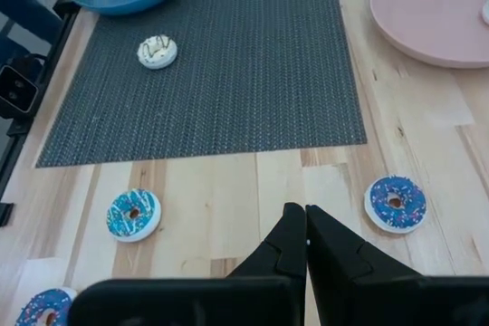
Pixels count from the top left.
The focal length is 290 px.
Would the blue sprinkled donut at pixel (51, 302) have to move leftward in the image to sit directly above or below the blue-iced donut at pixel (400, 218)?

no

Would moving the blue sprinkled donut at pixel (51, 302) a bit to the right, as the camera sees it, bring it sideways closer to the blue-iced donut at pixel (400, 218)?

yes

Which of the blue sprinkled donut at pixel (51, 302) or the blue-iced donut at pixel (400, 218) sits with a smaller gap to the image's upper border?

the blue-iced donut

For someone facing the lens head-on, which arm, left or right, could reach the pink plate at pixel (436, 30) without crossing their body?

left

